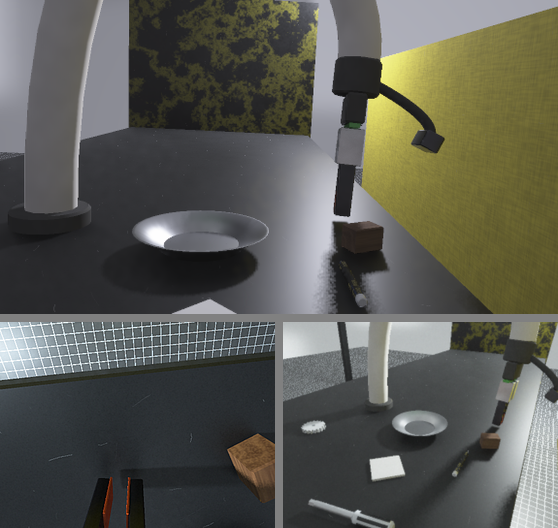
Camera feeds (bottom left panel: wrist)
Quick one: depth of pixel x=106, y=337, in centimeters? 63.6 cm.
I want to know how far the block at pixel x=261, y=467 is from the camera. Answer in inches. 4.4 in.
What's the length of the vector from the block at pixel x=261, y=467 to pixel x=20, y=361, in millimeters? 810 mm.
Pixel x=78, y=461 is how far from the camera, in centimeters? 12.5 cm.
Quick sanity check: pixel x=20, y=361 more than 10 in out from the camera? Yes.
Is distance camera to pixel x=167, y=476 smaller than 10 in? Yes.
